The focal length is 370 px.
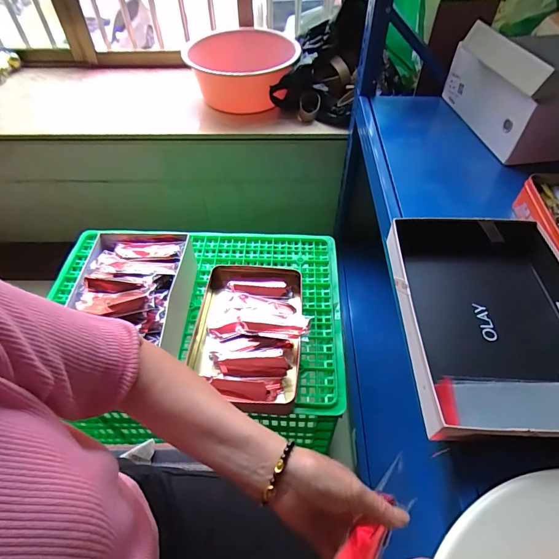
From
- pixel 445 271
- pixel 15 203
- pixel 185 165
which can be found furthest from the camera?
pixel 15 203

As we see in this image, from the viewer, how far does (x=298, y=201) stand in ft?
4.704

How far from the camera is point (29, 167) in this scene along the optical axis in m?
1.282

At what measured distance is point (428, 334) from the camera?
593mm

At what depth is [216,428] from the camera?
333mm

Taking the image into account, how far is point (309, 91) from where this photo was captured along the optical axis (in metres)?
1.117

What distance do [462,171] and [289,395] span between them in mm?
572

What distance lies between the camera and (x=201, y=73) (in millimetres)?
1099

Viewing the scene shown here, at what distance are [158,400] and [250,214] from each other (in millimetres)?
1197

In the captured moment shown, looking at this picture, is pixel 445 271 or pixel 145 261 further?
pixel 145 261

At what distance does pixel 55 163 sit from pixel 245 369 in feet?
3.472

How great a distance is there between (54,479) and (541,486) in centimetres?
42.1

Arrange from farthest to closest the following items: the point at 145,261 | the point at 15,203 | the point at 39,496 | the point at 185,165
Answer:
the point at 15,203 > the point at 185,165 > the point at 145,261 > the point at 39,496

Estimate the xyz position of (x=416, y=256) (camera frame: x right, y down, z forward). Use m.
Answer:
(0.213, -0.036, 0.568)

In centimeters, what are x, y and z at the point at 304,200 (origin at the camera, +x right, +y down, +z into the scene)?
(9.7, -30.8, 143.1)

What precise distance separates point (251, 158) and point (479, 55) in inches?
26.26

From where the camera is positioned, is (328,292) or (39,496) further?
(328,292)

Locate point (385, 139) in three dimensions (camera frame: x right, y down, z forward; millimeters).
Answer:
(236, -311, 815)

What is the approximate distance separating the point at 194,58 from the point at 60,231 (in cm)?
85.8

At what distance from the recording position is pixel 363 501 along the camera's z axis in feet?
1.026

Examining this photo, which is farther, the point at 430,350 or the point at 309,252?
the point at 309,252

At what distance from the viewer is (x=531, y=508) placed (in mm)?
346

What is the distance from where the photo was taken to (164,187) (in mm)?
1329
